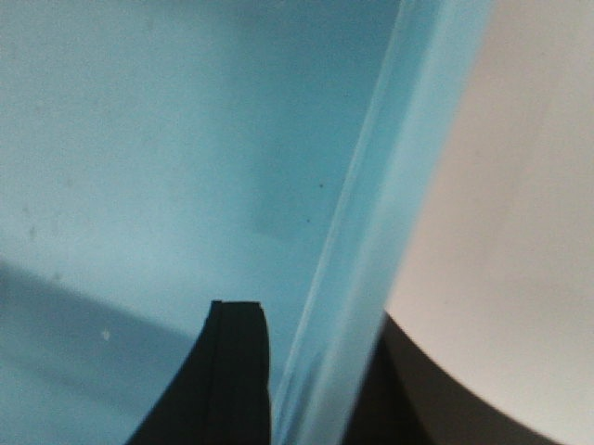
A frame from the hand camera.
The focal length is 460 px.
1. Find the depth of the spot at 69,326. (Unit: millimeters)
192
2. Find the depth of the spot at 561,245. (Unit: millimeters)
164
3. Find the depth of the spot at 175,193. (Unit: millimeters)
177
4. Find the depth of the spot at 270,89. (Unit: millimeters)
165
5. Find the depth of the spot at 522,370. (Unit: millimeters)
175
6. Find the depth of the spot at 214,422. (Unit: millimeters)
71
